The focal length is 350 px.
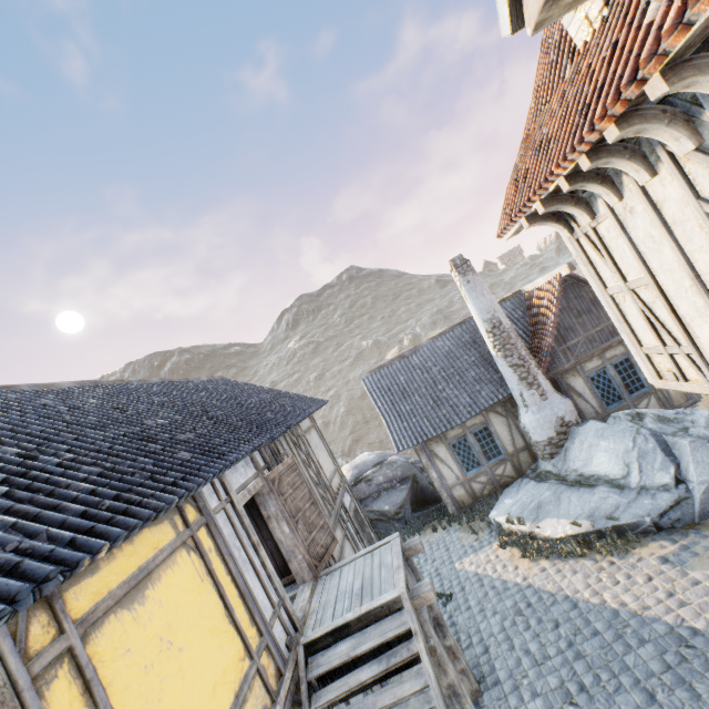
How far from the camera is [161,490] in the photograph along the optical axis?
12.3 ft

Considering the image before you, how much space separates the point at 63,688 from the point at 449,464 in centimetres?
1177

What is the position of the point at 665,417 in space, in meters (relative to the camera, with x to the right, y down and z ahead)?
(7.98, 1.61, 9.11)

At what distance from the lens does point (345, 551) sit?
370 inches

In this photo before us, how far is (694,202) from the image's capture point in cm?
305

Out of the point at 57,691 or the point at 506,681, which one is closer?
the point at 57,691

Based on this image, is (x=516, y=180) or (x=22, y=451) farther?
(x=516, y=180)

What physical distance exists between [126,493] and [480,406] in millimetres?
11193

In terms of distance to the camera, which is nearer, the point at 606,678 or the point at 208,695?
the point at 208,695

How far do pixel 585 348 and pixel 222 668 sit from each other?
41.8ft

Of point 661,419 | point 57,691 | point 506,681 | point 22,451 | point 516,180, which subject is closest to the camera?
point 57,691

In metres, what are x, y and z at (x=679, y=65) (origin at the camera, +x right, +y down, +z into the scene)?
(2.13, -1.89, 2.32)

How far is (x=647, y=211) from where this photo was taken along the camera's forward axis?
354cm

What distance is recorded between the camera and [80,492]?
340cm

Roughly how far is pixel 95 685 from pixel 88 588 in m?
0.69

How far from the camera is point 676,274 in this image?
12.0ft

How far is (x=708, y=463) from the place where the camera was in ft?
25.0

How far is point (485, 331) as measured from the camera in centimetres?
1199

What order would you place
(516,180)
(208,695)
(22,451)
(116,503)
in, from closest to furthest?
(116,503), (208,695), (22,451), (516,180)

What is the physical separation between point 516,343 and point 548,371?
1.55 metres

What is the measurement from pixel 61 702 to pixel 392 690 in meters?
3.59

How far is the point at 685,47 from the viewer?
226cm

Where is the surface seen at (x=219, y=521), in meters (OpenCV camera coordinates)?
(-1.96, 2.43, 5.16)
